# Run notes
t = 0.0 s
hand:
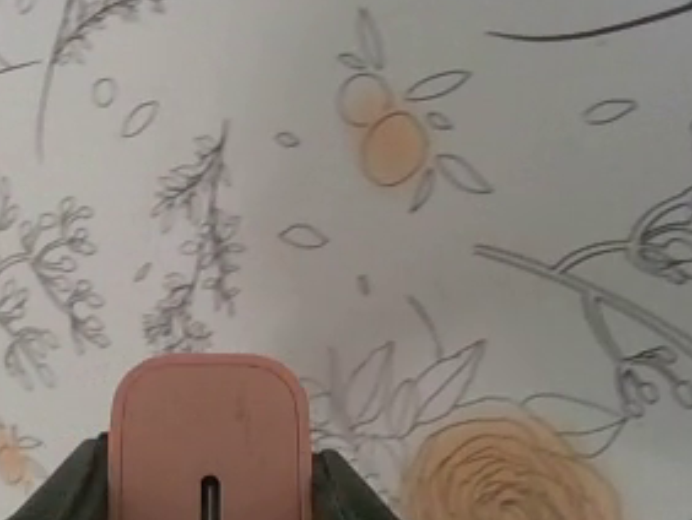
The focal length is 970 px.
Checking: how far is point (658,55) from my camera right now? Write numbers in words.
fourteen centimetres
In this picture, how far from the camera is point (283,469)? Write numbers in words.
thirteen centimetres
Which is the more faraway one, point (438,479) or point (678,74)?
point (438,479)
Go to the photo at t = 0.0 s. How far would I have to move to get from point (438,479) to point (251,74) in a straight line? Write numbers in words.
eight centimetres
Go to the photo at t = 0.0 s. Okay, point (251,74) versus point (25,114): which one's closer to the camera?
point (251,74)
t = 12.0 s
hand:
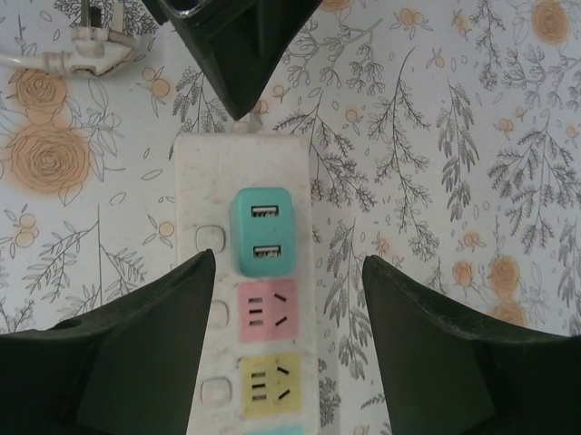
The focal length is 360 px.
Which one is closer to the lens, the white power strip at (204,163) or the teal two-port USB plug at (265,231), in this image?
the teal two-port USB plug
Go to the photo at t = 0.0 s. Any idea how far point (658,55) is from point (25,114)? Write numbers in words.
fourteen centimetres
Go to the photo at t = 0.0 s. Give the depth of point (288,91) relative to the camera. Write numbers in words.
seventeen centimetres
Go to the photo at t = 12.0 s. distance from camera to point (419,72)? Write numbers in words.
twenty-seven centimetres
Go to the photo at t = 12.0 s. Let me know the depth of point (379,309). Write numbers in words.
twelve centimetres
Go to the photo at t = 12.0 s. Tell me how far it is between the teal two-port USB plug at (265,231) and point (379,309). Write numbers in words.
six centimetres
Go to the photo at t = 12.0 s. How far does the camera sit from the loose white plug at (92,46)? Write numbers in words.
nineteen centimetres
